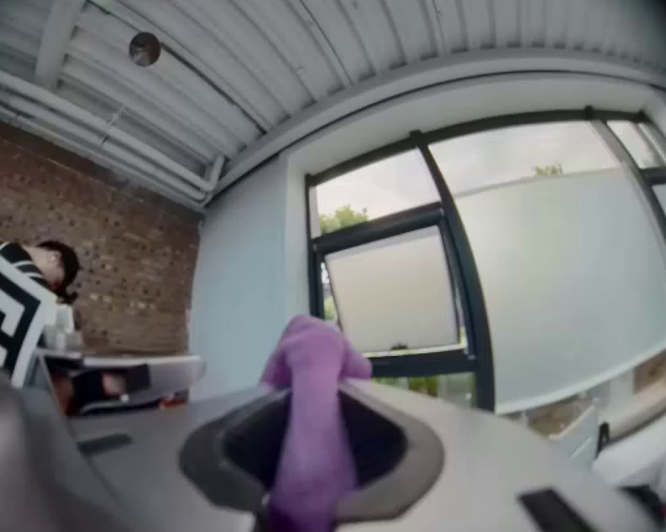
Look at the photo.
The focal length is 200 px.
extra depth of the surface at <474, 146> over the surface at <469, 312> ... 28.9 cm
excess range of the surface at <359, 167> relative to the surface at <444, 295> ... 33.8 cm
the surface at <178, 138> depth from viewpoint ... 128.1 cm
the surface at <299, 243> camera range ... 125.2 cm
